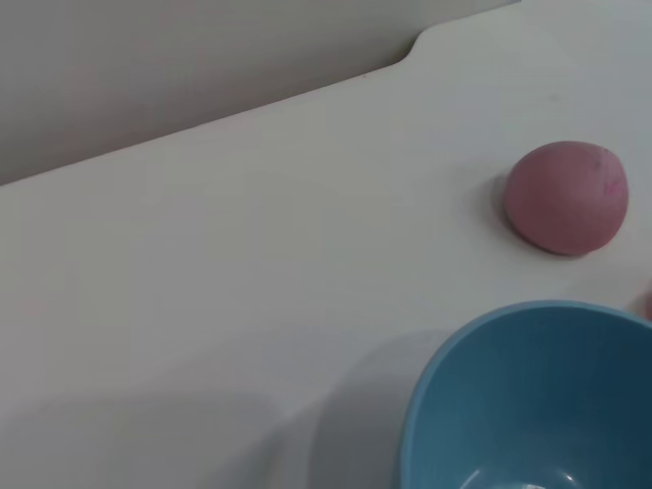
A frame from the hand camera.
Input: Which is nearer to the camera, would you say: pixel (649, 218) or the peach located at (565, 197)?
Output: peach located at (565, 197)
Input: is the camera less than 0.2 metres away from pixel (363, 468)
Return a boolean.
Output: false
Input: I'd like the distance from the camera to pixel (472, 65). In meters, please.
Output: 0.447
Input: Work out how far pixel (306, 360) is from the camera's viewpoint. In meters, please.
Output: 0.277
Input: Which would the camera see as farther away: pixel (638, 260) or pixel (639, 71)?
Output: pixel (639, 71)
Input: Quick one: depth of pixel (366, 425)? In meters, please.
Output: 0.264
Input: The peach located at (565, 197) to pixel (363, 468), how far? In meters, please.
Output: 0.174
